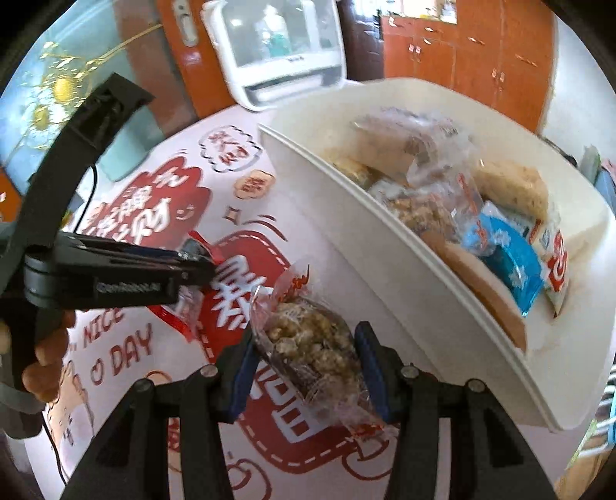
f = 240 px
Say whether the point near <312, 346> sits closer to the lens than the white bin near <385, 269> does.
Yes.
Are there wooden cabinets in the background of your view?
Yes, there are
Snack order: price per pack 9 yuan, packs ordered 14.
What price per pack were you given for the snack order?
The price per pack is 9 yuan.
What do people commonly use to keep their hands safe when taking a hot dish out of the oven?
Oven mitts
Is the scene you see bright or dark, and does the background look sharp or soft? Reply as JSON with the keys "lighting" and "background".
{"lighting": "bright", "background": "soft"}
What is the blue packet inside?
The white bin
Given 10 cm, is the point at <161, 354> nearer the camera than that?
No.
